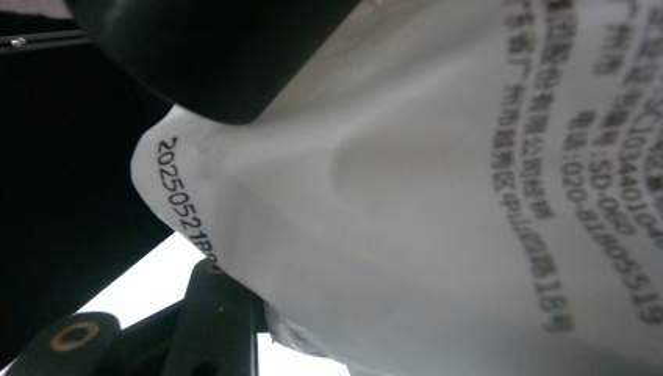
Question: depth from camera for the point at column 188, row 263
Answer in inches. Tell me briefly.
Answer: The depth of the point at column 188, row 263 is 15.4in.

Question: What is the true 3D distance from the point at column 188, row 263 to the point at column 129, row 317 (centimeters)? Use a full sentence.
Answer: Taking depth into account, the point at column 188, row 263 and the point at column 129, row 317 are 7.9cm apart.

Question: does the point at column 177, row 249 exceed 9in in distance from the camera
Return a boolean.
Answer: True

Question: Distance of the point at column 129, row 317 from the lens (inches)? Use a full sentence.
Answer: The point at column 129, row 317 is at a depth of 13.0in.

